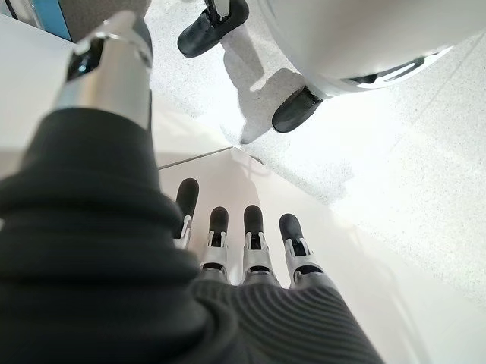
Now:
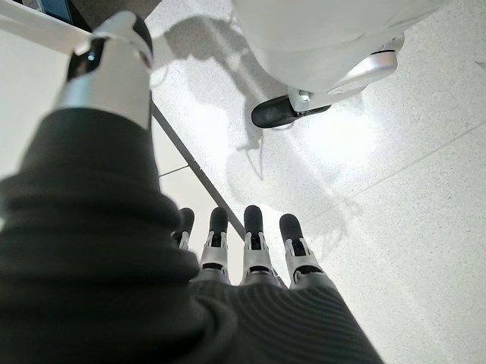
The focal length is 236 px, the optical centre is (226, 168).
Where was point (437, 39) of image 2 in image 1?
out of view
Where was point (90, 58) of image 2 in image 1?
on the gripper
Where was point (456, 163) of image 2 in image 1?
out of view
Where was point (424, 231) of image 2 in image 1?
out of view
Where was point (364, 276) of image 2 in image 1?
[465, 198]
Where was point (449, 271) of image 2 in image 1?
out of view
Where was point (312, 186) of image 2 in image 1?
[370, 123]
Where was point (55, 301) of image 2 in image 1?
on the gripper
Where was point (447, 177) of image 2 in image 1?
out of view
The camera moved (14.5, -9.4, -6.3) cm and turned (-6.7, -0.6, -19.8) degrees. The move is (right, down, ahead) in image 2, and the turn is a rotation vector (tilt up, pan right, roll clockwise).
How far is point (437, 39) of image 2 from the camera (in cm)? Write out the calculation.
In image 1: out of view, so can't triangulate
Depth by eye ≈ 49.6 cm
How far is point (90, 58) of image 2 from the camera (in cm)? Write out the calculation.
In image 1: it moves with the camera, so can't triangulate
Depth by eye ≈ 6.3 cm
